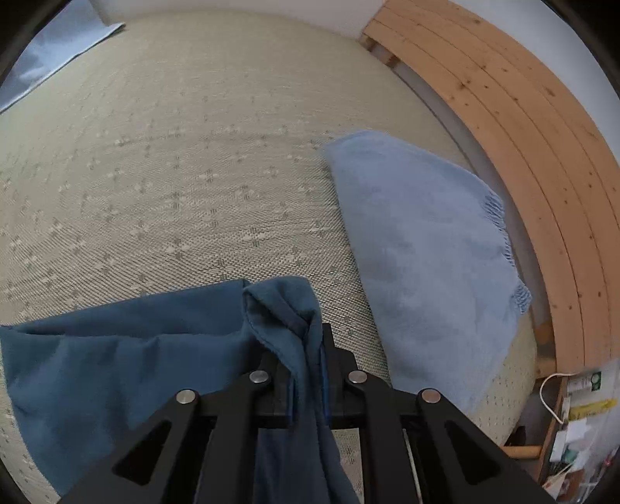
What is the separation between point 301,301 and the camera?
0.355 ft

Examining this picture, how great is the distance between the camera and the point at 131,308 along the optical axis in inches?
4.97

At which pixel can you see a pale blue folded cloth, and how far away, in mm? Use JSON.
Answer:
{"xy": [422, 252], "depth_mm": 188}

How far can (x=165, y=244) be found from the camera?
16.3 cm

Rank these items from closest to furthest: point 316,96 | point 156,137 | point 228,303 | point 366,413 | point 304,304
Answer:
point 366,413, point 304,304, point 228,303, point 156,137, point 316,96

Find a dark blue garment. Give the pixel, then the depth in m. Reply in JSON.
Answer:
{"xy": [128, 368], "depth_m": 0.107}

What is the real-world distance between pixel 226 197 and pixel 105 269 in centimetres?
12.2

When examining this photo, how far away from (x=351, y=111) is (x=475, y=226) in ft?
0.911

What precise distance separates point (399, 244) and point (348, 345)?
9.5 cm

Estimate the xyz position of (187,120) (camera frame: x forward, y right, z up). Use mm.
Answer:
(209, -135, 169)

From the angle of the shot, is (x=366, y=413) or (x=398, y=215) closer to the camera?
(x=366, y=413)

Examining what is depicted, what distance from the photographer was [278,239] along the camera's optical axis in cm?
20.3

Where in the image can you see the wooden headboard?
[535, 128]

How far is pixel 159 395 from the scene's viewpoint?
0.106 meters

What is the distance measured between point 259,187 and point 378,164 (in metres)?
0.115

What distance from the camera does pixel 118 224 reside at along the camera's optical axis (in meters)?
0.150

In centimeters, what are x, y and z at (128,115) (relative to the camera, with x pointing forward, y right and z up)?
(18.0, -21.2, 18.4)

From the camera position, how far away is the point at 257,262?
18.9 centimetres

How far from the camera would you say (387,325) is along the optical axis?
181 mm

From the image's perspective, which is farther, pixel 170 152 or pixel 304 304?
pixel 170 152
